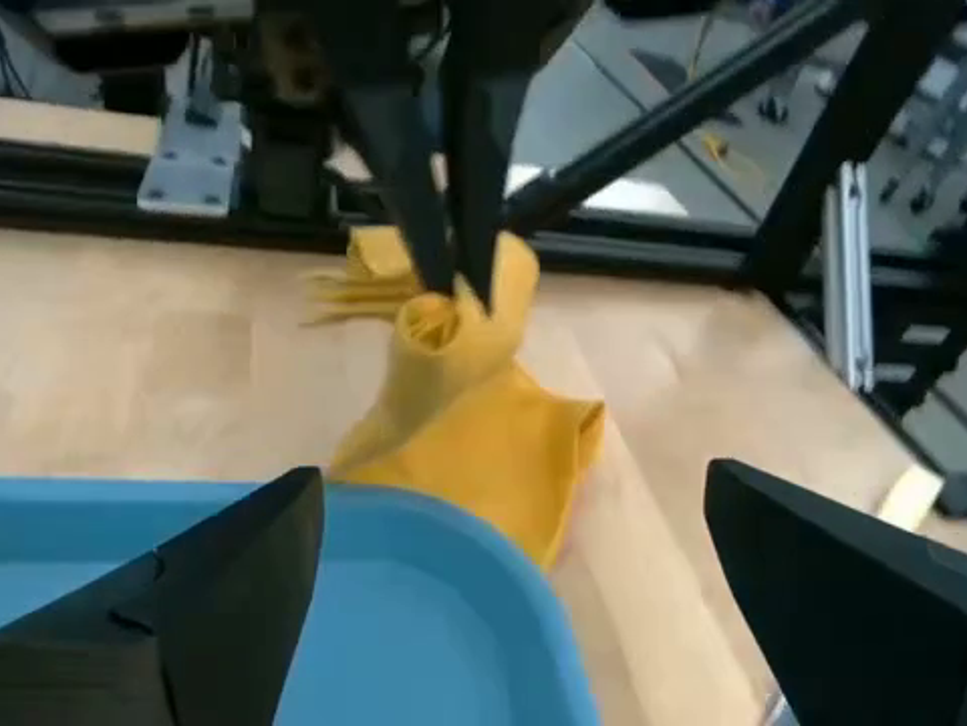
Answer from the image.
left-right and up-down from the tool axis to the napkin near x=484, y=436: 0.5 centimeters to the right; 7.0 centimeters down
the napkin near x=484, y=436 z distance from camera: 28.6 centimeters
